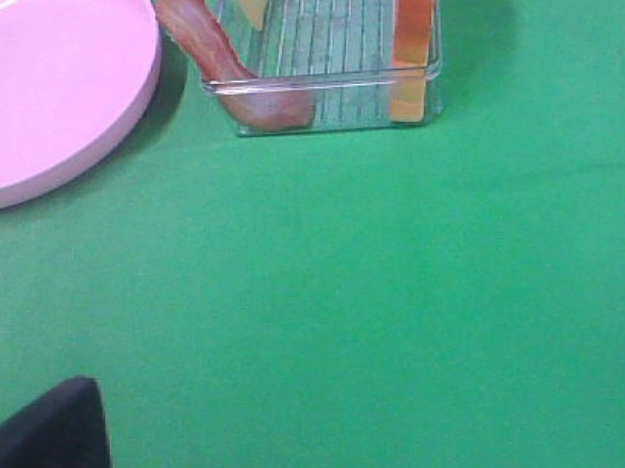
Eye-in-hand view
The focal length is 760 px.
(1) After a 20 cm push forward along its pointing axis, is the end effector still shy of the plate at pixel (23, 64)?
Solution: Yes.
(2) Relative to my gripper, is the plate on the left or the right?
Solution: left
